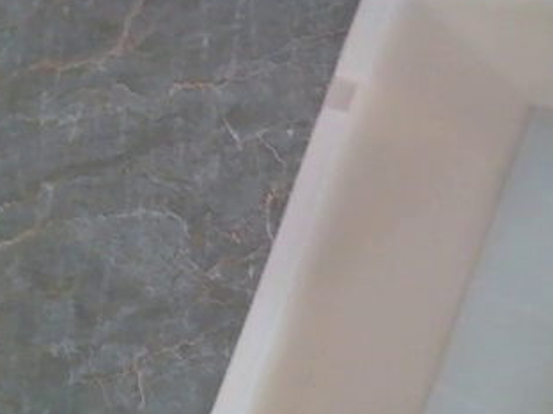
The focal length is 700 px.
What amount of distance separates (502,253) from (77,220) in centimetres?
21.0

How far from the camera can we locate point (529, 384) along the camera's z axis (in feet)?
0.597

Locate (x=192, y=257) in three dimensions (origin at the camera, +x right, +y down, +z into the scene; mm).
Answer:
(-33, 20, 279)

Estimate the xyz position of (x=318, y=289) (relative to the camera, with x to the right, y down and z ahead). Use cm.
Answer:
(0.9, 1.8, 14.9)

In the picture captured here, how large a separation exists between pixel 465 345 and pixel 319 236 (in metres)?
0.076

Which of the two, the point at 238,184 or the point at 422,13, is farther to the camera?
the point at 238,184

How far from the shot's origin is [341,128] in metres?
0.145

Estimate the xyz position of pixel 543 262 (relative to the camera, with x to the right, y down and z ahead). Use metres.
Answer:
(0.074, 0.016, 0.186)

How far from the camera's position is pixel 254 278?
256 millimetres

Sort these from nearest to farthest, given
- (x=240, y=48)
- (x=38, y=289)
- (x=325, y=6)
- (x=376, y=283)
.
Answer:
1. (x=376, y=283)
2. (x=325, y=6)
3. (x=240, y=48)
4. (x=38, y=289)

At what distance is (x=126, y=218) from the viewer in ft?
1.019

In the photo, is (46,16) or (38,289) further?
(46,16)

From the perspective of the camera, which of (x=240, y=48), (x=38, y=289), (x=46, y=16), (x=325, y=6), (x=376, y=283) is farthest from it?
(x=46, y=16)

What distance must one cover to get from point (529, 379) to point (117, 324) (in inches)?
7.05

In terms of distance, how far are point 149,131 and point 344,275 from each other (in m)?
0.180

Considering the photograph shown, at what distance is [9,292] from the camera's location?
35.8 centimetres

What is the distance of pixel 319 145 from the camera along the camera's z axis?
5.82 inches

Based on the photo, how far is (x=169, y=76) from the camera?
31.1 centimetres

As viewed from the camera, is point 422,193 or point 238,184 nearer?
point 422,193

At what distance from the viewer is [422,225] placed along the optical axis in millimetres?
171

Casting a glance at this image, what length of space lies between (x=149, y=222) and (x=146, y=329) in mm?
45

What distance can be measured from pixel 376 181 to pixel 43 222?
24.1 centimetres

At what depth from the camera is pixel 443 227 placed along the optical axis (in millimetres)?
179
